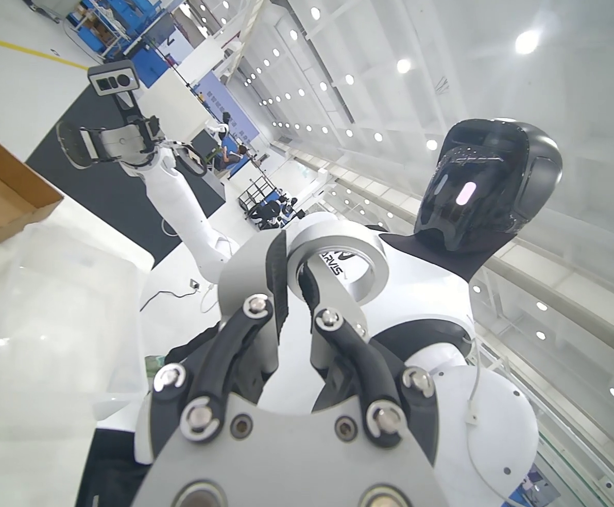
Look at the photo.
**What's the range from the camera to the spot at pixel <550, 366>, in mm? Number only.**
4889

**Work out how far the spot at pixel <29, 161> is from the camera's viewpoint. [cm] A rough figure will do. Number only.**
94

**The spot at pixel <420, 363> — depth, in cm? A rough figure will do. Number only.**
31

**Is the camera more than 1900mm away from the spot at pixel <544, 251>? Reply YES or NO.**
YES

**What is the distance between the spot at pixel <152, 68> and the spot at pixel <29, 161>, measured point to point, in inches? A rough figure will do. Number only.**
217

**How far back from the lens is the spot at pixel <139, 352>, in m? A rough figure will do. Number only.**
0.39

